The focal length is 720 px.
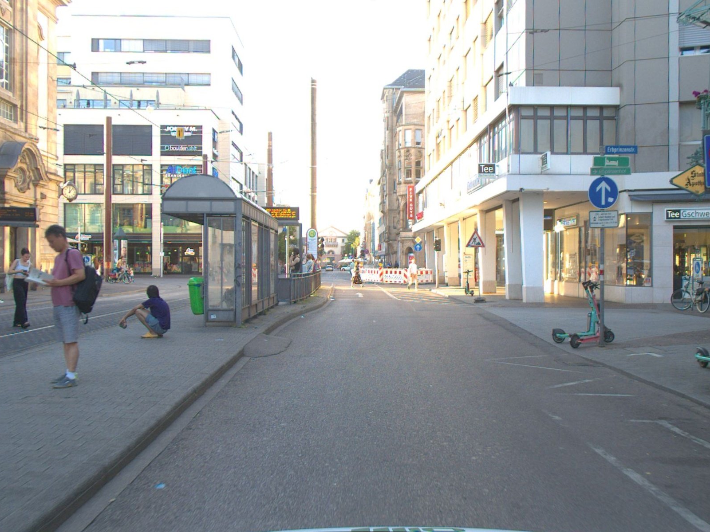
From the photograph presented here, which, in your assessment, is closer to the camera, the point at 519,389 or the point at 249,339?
the point at 519,389

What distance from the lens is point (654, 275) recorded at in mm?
26844

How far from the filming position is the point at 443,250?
55510 mm

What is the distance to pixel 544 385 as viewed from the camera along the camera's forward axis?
9310mm

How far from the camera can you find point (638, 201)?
27.0m

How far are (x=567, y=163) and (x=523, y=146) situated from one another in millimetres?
1804

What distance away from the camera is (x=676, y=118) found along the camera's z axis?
1045 inches

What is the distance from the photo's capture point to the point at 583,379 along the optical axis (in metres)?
9.89

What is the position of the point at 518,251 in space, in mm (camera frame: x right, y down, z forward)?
(7278, -639, 31644)

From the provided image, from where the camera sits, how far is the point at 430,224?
172 ft

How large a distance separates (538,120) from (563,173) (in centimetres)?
224

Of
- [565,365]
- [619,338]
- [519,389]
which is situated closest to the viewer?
[519,389]

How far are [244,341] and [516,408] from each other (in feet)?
19.9

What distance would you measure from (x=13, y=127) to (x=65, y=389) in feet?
105

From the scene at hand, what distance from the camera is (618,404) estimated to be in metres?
8.10

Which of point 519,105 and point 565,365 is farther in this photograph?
point 519,105

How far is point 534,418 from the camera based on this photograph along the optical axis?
24.0 ft

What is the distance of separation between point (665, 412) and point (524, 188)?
66.4 ft

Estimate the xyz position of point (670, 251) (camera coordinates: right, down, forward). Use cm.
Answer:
(1410, -63, 3173)

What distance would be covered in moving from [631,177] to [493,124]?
737 centimetres

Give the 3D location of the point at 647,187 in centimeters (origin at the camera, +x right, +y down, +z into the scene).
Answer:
(1083, -278, 2625)

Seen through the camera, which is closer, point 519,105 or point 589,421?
point 589,421

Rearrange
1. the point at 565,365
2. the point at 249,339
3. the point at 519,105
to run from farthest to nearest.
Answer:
1. the point at 519,105
2. the point at 249,339
3. the point at 565,365
